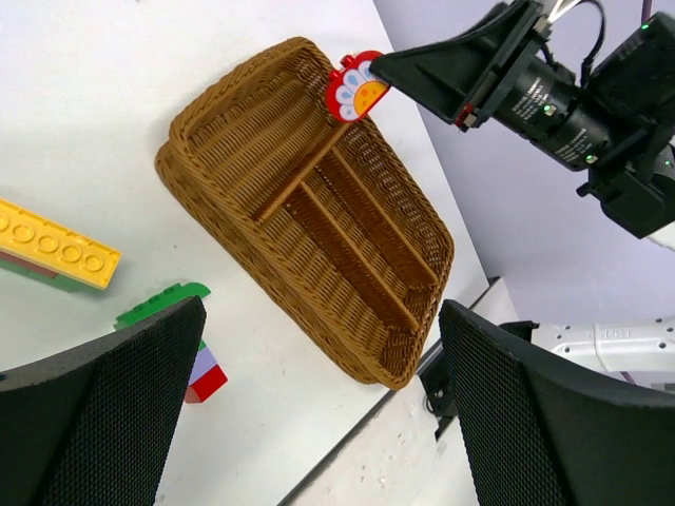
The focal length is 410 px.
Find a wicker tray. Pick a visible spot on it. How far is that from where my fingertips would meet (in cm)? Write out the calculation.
Where the fingertips would meet: pixel (319, 304), depth ~ 14.9 cm
Wicker tray: pixel (352, 255), depth ~ 51.1 cm
Forward = object depth - fingertip depth = 51.1 - 14.9 = 36.2 cm
Right of the fingertips ~ 2.6 cm
Down from the fingertips ~ -1.8 cm
Total distance = sqrt(forward**2 + right**2 + down**2) = sqrt(36.2**2 + 2.6**2 + (-1.8)**2) = 36.3 cm
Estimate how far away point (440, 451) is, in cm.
62.0
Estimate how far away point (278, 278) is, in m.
0.43
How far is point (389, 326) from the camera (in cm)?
57.9
